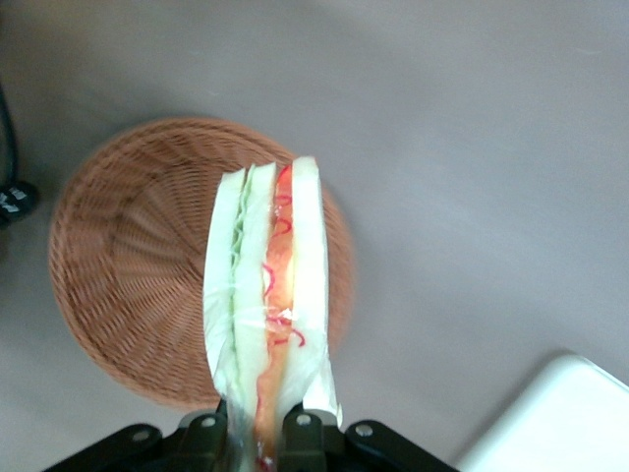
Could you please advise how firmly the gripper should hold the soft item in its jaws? Gently, to avoid squashing it.
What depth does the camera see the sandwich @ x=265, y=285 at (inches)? 5.6 inches
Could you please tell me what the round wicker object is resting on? A plain grey surface.
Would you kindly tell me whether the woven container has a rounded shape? Yes, it does.
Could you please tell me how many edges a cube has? A cube has twelve edges.
